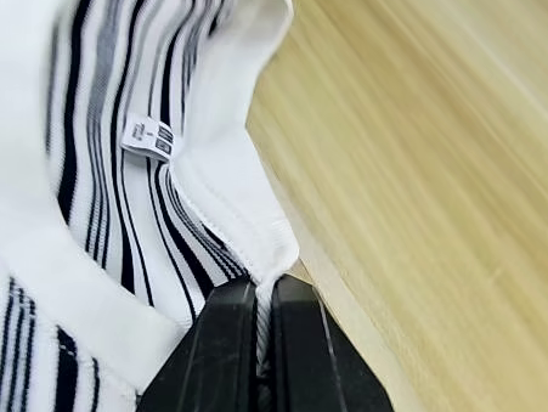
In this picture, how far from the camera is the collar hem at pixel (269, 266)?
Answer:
0.097 m
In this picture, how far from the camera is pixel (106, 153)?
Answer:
0.111 m
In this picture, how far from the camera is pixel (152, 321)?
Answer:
0.083 m
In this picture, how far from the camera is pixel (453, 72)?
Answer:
0.203 m
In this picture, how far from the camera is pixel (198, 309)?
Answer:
0.089 m
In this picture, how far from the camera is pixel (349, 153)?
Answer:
0.153 m
